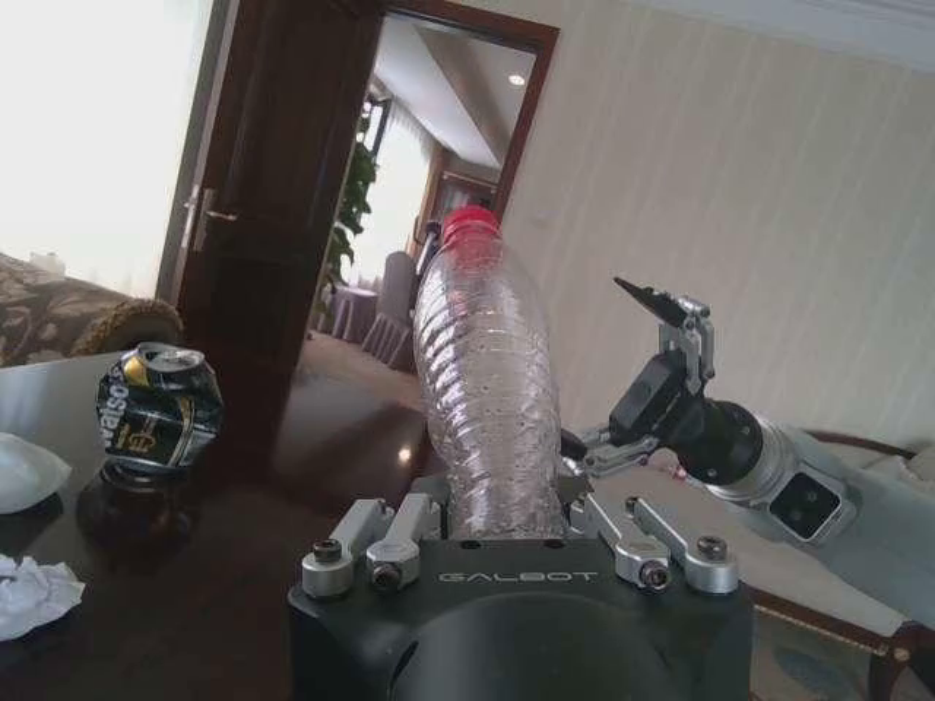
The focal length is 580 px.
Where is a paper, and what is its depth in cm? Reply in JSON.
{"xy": [37, 592], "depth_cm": 29.3}
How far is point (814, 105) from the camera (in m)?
2.372
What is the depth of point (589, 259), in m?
2.579
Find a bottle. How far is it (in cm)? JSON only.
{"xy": [478, 324], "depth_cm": 21.2}
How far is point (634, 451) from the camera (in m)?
0.413
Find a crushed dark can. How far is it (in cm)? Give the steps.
Position in the image: (161, 408)
Edges: (159, 343), (159, 473)
Size in pixels = 473 − 343 = 130 px
Physical size ≈ 10.6 cm
Distance = focal length × physical size ÷ size in pixels = 580 × 10.6 ÷ 130 = 47.3 cm
